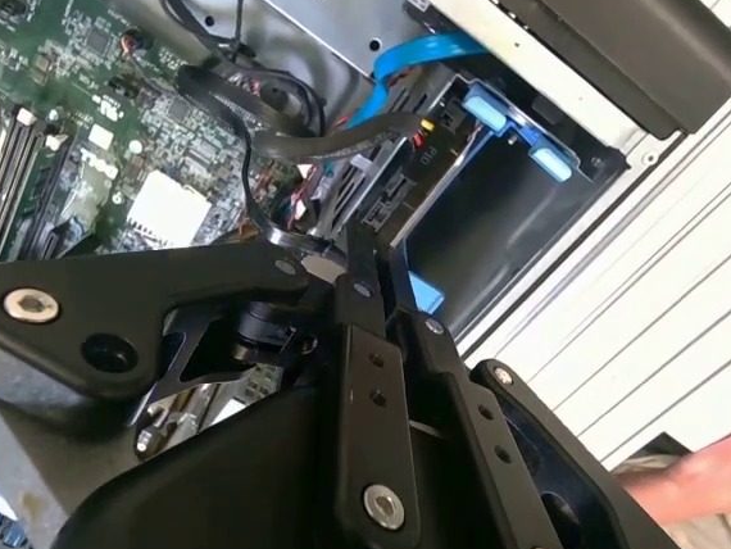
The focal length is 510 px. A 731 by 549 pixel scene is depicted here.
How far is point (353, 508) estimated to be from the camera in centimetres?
6.3

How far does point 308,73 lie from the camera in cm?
31.7

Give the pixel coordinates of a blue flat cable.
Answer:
(411, 53)

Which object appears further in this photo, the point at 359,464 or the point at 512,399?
the point at 512,399

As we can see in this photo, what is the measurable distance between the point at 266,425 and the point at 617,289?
14.38 inches

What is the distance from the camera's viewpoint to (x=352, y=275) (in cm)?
12.7

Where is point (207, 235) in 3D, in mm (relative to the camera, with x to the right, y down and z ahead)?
(-111, -27, 352)

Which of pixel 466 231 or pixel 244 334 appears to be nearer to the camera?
pixel 244 334

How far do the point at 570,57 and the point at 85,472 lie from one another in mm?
169

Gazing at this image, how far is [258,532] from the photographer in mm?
62

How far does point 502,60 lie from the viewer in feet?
0.535

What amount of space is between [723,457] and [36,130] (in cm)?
72.7

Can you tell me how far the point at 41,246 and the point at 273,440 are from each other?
36.1cm

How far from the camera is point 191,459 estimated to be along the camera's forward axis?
0.218 ft

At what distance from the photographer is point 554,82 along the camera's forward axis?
6.50 inches

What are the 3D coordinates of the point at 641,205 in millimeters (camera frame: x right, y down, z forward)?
(189, -47, 351)

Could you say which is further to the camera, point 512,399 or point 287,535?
point 512,399

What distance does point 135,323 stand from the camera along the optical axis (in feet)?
0.247
